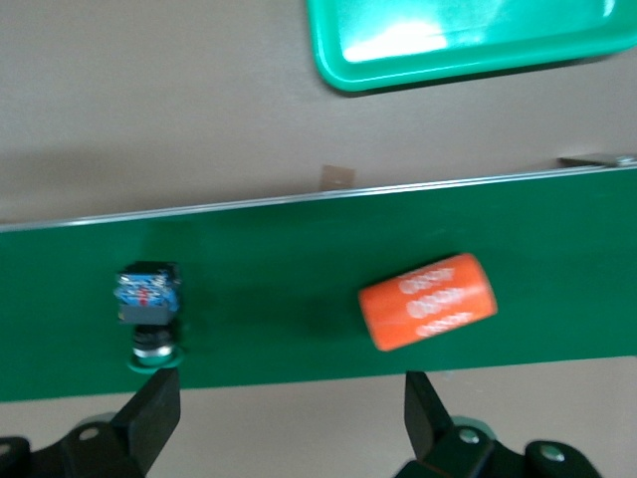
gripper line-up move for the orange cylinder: 8.3 centimeters right; 0.8 centimeters up
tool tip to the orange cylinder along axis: 9.3 centimeters
